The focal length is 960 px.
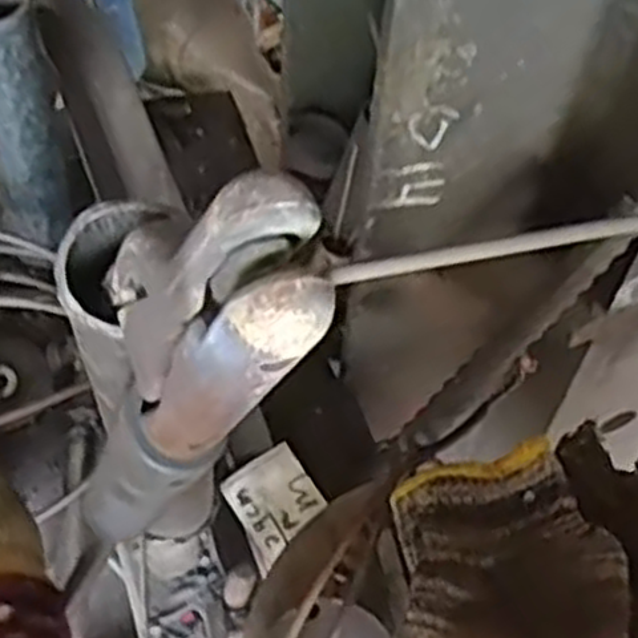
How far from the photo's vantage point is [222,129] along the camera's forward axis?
856mm

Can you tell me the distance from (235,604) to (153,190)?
0.297 m

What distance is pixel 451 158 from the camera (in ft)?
1.782

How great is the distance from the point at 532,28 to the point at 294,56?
0.662 feet

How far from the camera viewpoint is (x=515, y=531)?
447mm

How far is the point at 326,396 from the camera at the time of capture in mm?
693

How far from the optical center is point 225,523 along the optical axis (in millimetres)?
592

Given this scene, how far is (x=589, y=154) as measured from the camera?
555 mm

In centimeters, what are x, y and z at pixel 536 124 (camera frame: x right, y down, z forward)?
(11.9, -10.5, 54.1)

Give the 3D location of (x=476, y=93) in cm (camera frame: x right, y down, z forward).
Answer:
(8.0, -11.4, 50.8)

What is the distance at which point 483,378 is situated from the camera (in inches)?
22.28

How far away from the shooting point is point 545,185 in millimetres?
585

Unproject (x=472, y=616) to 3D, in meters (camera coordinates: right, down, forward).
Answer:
(0.068, 0.131, 0.413)

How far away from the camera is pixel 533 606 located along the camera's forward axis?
1.342ft

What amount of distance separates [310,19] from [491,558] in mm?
360

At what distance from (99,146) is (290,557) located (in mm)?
347
